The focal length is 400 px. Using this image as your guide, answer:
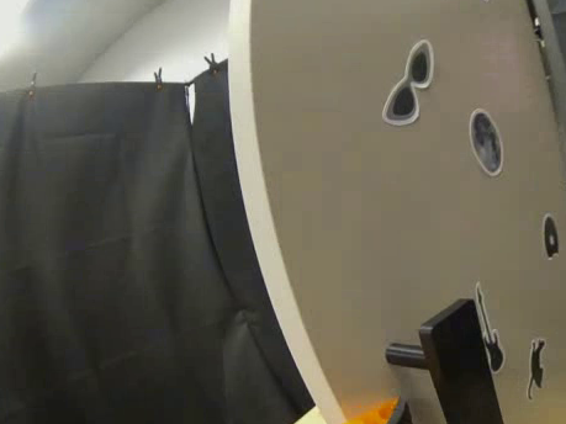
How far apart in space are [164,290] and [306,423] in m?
0.619

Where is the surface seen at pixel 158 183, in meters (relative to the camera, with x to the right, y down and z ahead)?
(-0.422, -0.106, 1.275)

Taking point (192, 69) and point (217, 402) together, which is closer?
point (217, 402)

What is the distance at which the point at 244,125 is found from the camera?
13.4 cm

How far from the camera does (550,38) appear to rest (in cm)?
32.5

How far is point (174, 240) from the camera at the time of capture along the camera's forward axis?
4.078 feet

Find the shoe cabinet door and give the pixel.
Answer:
(381, 183)

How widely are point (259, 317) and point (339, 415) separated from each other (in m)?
1.103

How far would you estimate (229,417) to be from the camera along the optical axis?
112.9 cm

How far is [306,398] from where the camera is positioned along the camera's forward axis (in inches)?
44.48

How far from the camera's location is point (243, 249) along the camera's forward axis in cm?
119.8

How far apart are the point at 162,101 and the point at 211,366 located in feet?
3.209

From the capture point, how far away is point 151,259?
1.198 metres

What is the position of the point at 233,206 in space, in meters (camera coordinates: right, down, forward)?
(-0.151, -0.020, 1.210)

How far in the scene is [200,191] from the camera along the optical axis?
1.319 meters

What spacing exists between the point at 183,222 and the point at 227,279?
243 mm

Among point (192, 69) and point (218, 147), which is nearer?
point (218, 147)
